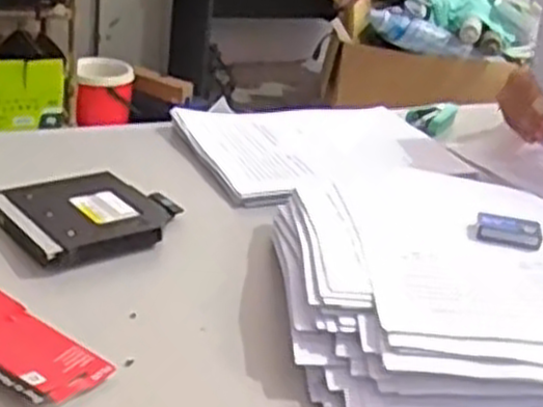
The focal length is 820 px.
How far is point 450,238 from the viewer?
693 millimetres

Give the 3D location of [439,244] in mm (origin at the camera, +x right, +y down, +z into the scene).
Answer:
(138, 34, 677)

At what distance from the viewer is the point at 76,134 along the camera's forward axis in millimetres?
910

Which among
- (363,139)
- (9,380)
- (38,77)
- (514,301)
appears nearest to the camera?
(9,380)

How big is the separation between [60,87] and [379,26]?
3.567 ft

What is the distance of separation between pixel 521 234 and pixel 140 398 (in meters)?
0.345

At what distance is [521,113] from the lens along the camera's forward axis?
3.391ft

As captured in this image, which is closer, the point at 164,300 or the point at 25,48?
the point at 164,300

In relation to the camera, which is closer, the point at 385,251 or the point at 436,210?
the point at 385,251

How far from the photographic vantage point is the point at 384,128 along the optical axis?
1062mm

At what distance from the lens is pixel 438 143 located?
106.9 centimetres

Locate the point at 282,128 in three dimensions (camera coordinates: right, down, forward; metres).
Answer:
(0.014, -0.092, 1.006)

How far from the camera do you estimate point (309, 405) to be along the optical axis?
55.6cm

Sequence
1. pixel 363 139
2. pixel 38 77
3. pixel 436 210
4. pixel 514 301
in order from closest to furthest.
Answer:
1. pixel 514 301
2. pixel 436 210
3. pixel 363 139
4. pixel 38 77

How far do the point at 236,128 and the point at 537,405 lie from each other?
21.04 inches

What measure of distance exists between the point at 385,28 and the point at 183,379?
2.401m

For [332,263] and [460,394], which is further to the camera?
[332,263]

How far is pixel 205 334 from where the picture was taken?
2.030 feet

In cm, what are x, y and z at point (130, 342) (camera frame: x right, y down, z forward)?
(-10.4, 10.2, 59.8)

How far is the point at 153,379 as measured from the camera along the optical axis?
1.855ft

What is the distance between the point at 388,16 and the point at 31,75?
1.197 metres

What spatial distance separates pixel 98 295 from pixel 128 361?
0.292 ft

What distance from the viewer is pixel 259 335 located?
0.621 meters
